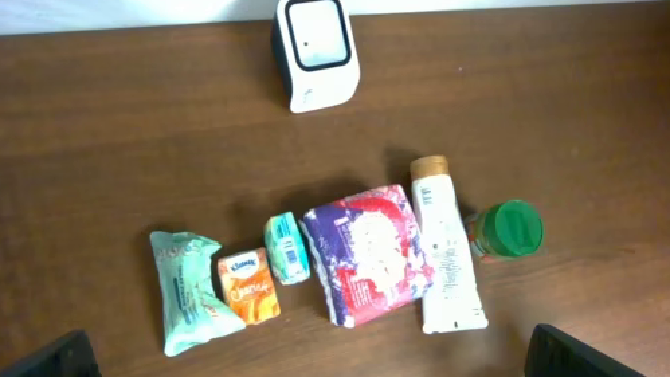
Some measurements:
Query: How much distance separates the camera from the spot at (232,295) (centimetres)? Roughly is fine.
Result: 46 centimetres
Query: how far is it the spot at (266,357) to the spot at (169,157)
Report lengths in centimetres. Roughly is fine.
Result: 25 centimetres
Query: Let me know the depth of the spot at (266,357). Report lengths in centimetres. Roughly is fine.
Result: 47 centimetres
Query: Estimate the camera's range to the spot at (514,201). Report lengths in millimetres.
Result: 519 millimetres
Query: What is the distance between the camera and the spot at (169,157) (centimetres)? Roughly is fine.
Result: 50 centimetres
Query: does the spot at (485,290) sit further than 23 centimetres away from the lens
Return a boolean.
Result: true
